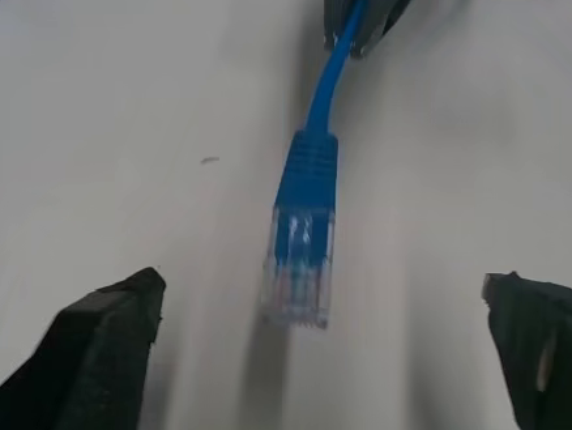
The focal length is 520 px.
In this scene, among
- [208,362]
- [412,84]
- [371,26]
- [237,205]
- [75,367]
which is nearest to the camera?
[75,367]

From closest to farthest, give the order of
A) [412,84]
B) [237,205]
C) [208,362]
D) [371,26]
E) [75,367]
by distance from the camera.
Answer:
[75,367] → [371,26] → [208,362] → [237,205] → [412,84]

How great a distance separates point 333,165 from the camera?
10.4cm

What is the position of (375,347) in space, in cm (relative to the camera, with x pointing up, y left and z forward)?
(-3.7, -2.5, 14.2)

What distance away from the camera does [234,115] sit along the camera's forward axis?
0.651 feet

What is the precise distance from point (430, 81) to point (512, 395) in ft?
0.473

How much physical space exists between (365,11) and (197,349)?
98 millimetres

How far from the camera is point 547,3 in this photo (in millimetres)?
233

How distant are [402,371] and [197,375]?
0.056 m

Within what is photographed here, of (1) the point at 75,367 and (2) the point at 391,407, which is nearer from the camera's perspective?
(1) the point at 75,367

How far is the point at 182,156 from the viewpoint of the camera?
0.615ft

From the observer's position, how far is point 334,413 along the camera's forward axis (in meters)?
0.132

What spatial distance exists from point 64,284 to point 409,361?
0.107m

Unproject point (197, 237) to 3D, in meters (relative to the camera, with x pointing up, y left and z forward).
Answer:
(-0.007, 0.028, 0.166)

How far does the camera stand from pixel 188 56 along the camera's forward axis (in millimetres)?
222

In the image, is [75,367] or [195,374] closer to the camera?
[75,367]

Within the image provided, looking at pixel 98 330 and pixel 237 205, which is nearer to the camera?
pixel 98 330

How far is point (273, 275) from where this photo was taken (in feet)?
0.304

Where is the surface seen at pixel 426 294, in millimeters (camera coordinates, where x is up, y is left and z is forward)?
(-24, -41, 150)

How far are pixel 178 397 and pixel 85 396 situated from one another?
0.075 metres

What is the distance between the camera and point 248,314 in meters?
0.150

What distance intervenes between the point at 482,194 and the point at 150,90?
0.133 meters

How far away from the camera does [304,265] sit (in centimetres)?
9.2
